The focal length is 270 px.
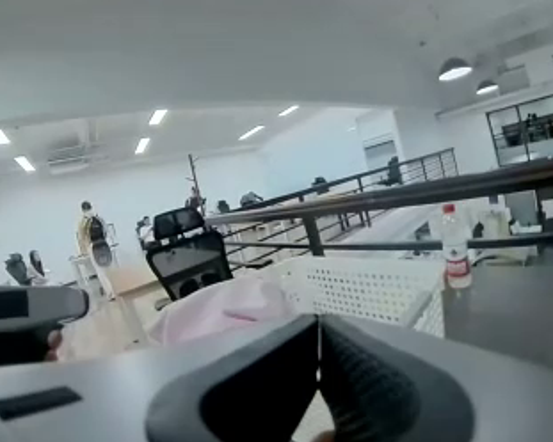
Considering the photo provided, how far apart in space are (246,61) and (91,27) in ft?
5.405

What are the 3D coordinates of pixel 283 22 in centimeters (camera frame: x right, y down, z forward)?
(1.2, -255.7, 291.7)

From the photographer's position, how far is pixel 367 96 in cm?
401.3

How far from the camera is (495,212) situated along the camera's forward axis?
6.218m

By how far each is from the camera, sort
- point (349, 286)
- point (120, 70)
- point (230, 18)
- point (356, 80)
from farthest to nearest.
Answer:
point (356, 80)
point (230, 18)
point (120, 70)
point (349, 286)

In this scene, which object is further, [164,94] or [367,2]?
[367,2]

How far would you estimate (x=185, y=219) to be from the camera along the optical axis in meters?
1.868

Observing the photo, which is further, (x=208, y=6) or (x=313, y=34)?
(x=313, y=34)

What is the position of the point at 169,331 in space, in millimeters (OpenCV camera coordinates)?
(-146, 150, 357)

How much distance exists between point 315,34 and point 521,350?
4.067 metres

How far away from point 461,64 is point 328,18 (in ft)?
6.978

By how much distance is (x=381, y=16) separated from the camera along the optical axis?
322.7cm

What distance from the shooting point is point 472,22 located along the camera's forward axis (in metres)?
3.130

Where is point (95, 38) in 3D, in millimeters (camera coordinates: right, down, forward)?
(-1726, -1572, 1931)

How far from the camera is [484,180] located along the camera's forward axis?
0.661 m

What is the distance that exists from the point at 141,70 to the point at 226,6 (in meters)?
1.271

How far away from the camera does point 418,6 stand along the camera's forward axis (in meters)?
2.916

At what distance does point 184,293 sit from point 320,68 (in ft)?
10.905

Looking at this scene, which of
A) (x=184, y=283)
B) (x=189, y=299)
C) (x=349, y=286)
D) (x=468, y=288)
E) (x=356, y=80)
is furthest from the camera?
(x=356, y=80)

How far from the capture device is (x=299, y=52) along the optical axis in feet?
10.296

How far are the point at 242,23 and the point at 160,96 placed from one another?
1333 mm

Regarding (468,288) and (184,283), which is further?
(184,283)

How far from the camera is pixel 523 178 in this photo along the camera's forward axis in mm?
563
